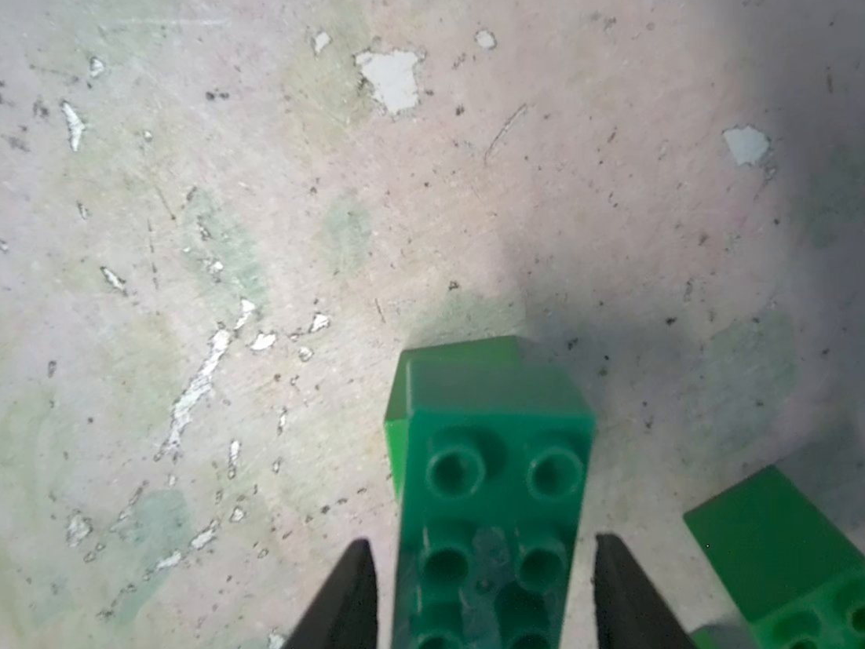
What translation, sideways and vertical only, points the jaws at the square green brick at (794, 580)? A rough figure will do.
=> 0.08 m to the right, 0.04 m down.
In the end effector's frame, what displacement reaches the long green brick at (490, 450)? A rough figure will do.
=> 0.00 m to the right, 0.03 m up, 0.00 m back.
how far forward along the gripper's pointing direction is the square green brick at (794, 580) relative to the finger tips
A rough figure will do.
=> Roughly 0.02 m.
